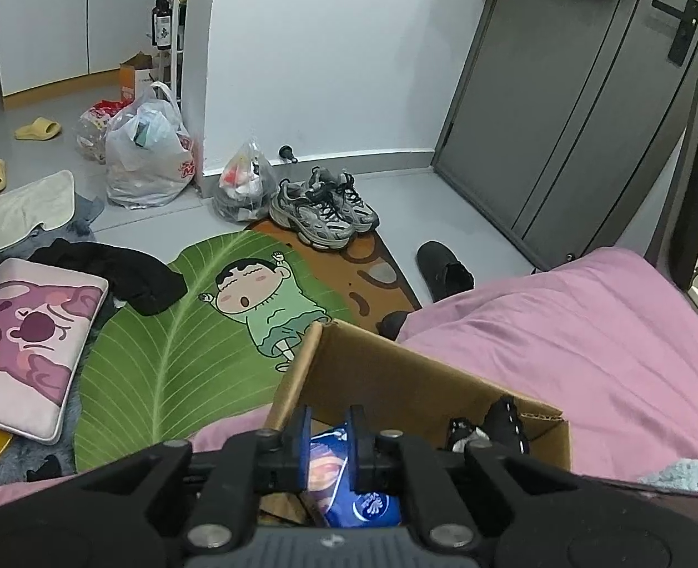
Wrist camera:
How much distance separates the camera from the point at (113, 413)?
59.1 centimetres

How far into the scene is the point at (44, 113), counting from the camera?
127.7 centimetres

How far are the pink bed @ (586, 346) and the green cartoon rug @ (180, 335) from each other?
68.1 centimetres

is the camera less than 45 centimetres away from the cardboard box @ (425, 385)
yes

Is the green cartoon rug @ (180, 335) at less than 54 centimetres from the camera?
no

From where this photo was taken, how far away is the point at (523, 206)?
120.0 centimetres

Judging from the image, how far is the point at (44, 113) from the cardboard box @ (425, 385)?
186.4 centimetres

Kindly provide the distance between the point at (3, 416) and the point at (523, 206).
139.0 centimetres

